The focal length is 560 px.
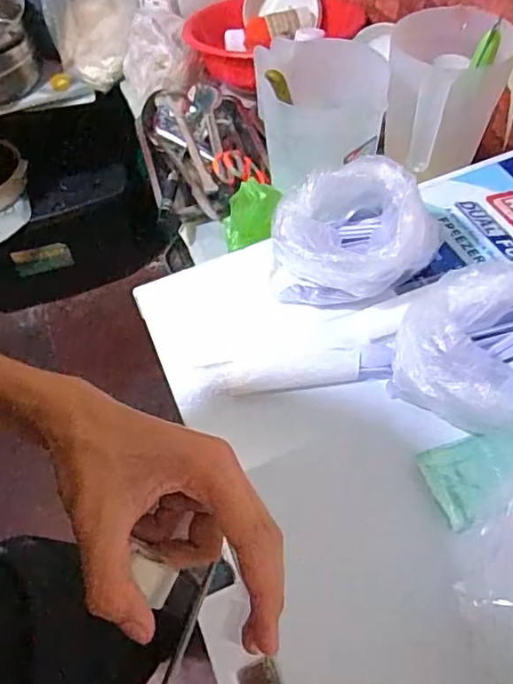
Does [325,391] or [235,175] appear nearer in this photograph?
[325,391]

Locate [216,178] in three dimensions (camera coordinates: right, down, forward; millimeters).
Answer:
(-65, -268, 900)

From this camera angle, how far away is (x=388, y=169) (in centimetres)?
58.4

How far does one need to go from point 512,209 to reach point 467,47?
0.296 m

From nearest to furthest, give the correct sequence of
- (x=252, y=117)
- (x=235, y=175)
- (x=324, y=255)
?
(x=324, y=255) < (x=235, y=175) < (x=252, y=117)

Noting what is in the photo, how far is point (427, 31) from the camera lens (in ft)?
2.689

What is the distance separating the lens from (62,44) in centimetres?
117.5

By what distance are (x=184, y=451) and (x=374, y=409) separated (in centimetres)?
30.2

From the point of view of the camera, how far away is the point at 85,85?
47.39 inches

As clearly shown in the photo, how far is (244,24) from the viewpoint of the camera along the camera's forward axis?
1.157 metres

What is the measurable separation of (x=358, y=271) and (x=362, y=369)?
99 millimetres

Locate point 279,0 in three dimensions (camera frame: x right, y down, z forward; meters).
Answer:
(0.048, -0.714, 1.138)

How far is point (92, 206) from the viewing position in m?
1.518

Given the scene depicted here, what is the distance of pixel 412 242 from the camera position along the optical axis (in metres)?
0.539

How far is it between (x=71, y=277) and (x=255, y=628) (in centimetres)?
146.7

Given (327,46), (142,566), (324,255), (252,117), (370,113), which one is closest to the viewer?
(142,566)

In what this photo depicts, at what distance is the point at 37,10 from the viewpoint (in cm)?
115.4

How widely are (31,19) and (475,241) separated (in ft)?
3.484

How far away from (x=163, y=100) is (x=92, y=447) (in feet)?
2.906

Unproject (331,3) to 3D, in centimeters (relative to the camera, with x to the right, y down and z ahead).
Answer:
(15.9, -72.2, 116.4)

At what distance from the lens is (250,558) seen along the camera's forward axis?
10.94 inches

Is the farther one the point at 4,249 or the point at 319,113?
the point at 4,249

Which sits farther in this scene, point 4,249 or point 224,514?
point 4,249
